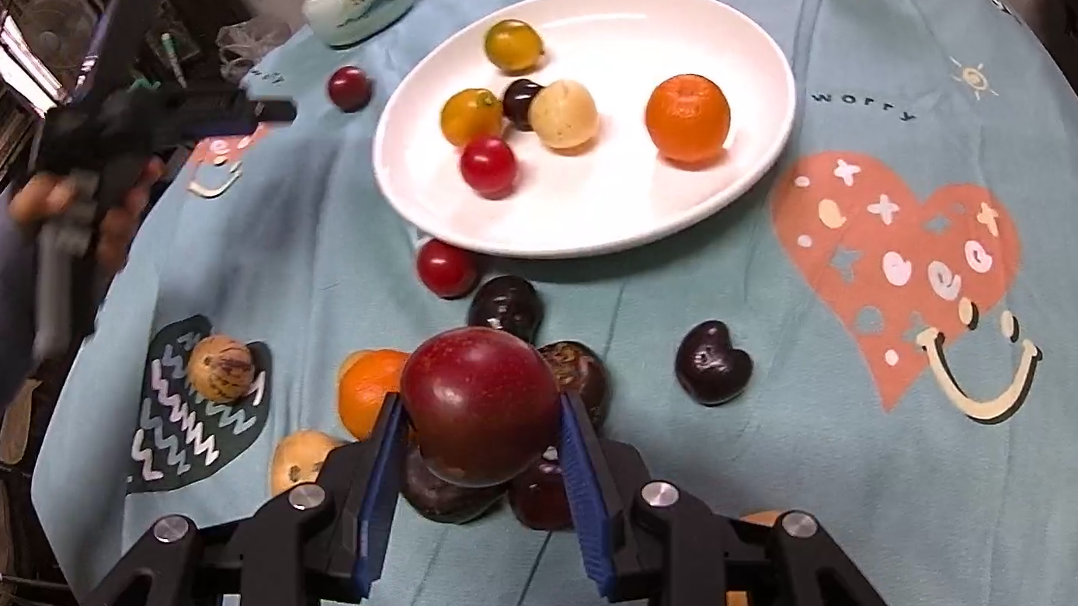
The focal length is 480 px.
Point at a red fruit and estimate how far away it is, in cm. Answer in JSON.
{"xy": [481, 395], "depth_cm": 10.2}
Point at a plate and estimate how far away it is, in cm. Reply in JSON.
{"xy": [618, 38], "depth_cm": 30.1}
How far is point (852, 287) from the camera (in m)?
0.17
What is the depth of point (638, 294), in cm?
20.7
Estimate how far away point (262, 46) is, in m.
0.98
